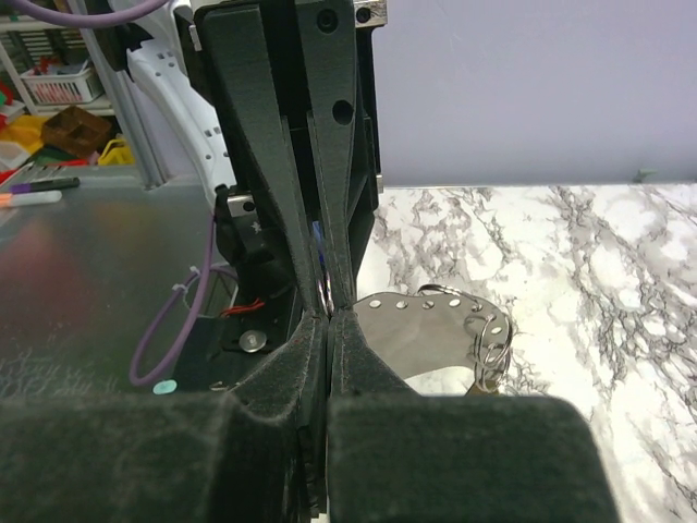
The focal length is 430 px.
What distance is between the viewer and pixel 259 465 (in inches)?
1.87

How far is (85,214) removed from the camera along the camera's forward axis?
68.8 centimetres

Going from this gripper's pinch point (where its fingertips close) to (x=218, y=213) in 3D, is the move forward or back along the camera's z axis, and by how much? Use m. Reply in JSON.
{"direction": "forward", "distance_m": 0.274}

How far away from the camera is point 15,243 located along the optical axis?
2.085ft

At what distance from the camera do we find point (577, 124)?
2.211 feet

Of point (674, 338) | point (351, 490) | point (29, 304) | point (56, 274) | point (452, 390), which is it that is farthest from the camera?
point (56, 274)

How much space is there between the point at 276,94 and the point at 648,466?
1.344 feet

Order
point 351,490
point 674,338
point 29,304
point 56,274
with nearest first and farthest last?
point 351,490, point 674,338, point 29,304, point 56,274

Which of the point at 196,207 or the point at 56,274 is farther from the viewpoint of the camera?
the point at 196,207

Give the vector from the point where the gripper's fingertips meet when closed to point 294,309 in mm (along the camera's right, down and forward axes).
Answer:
(-61, 34, 352)

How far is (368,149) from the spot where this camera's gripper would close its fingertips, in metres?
0.09

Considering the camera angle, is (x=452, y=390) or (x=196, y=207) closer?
(x=452, y=390)

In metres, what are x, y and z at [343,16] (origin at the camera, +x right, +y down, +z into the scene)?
(-0.003, -0.090, 0.155)

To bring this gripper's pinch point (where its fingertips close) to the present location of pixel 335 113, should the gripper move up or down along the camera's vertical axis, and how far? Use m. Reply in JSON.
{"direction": "up", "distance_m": 0.077}

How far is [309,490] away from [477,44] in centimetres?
66.7

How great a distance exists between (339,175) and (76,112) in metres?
2.46

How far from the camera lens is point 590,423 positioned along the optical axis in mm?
384

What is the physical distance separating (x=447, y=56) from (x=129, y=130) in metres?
0.51

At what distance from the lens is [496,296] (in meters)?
0.51

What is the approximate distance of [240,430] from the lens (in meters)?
0.04

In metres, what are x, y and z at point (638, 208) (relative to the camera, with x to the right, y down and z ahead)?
(0.424, -0.083, 0.623)

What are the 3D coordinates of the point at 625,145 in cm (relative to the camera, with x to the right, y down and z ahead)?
(45.0, -19.6, 69.3)

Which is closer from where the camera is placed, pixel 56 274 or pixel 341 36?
pixel 341 36

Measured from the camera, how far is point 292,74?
0.543ft

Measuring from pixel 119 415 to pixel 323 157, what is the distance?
138 millimetres

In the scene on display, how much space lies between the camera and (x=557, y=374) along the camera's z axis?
16.69 inches

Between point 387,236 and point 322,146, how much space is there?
1.467 ft
